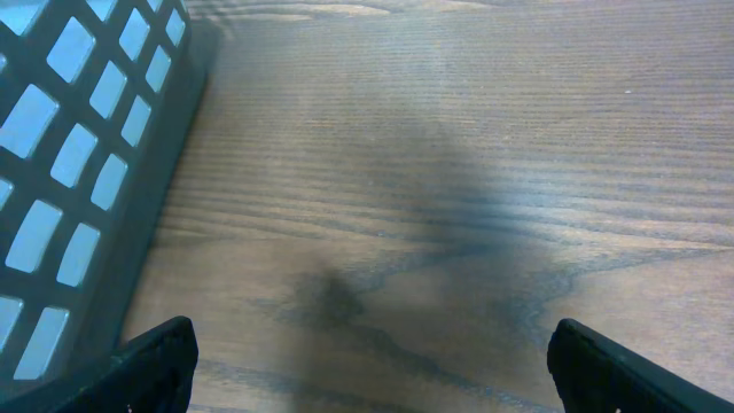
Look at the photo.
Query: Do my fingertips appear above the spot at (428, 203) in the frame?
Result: no
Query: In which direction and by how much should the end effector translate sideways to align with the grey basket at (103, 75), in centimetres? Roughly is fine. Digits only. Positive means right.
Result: -12
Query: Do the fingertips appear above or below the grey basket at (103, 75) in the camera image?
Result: below
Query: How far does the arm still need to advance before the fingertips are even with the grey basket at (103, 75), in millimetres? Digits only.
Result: 101
